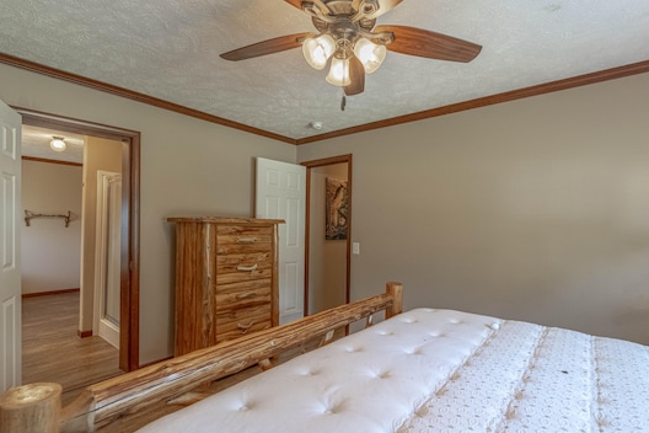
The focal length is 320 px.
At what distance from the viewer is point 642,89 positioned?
6.58 ft

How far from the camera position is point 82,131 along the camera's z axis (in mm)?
2666

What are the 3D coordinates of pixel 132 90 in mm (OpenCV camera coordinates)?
(-1560, -1023, 2770)

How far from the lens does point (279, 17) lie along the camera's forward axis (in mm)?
1727

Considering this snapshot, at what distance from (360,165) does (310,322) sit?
7.59 ft

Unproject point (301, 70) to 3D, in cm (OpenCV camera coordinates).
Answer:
(-15, -102, 229)

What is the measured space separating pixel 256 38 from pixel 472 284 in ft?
8.02

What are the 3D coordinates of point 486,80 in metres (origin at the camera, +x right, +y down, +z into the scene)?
(1.21, -1.01, 2.33)

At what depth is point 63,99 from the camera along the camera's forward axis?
99.5 inches

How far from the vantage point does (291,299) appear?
3883 millimetres

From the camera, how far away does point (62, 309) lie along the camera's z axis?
4922 mm

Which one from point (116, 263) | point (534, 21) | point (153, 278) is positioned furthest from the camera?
point (116, 263)

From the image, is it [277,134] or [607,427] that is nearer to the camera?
[607,427]

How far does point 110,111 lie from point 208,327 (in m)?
1.92

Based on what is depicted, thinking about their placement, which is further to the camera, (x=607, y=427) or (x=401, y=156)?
(x=401, y=156)

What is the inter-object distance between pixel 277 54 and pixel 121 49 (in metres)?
0.98

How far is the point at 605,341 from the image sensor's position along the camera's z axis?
4.49 ft

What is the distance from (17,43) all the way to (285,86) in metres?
1.63

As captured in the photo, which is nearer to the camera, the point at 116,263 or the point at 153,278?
the point at 153,278

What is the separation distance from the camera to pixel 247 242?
9.63ft

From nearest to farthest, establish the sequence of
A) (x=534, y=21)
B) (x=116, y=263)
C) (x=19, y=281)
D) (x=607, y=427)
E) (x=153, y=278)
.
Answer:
(x=607, y=427), (x=534, y=21), (x=19, y=281), (x=153, y=278), (x=116, y=263)

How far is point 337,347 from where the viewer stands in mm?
1285

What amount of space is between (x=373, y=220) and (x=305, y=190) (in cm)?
111
